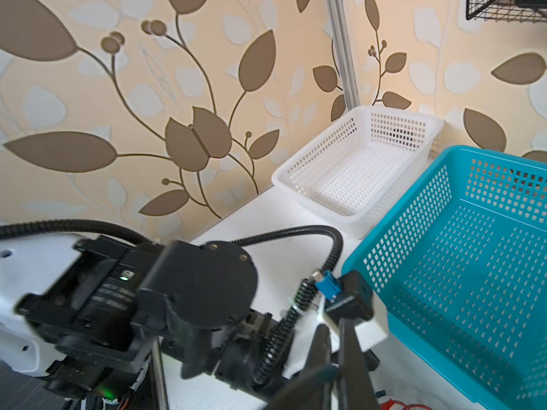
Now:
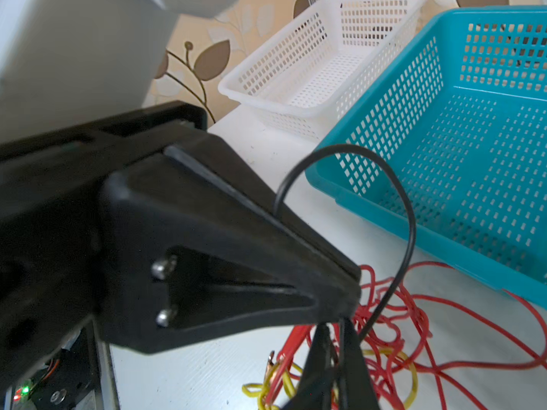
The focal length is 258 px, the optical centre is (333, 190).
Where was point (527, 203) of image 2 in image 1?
[513, 318]
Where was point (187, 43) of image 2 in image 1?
[247, 133]
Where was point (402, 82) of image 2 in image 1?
[418, 201]
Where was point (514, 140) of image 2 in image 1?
[506, 258]
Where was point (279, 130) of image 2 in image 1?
[314, 213]
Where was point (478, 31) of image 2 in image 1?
[479, 165]
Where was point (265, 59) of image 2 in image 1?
[308, 154]
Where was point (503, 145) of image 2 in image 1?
[497, 261]
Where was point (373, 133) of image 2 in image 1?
[393, 241]
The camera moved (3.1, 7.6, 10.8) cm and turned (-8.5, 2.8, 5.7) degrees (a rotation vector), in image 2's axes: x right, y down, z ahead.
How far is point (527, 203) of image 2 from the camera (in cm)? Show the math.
In image 1: (513, 318)
Lens distortion: small, but non-square pixels can throw off triangulation
Depth ≈ 29.2 cm
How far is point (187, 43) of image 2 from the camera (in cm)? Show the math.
In image 1: (247, 133)
Lens distortion: small, but non-square pixels can throw off triangulation
Depth ≈ 56.5 cm
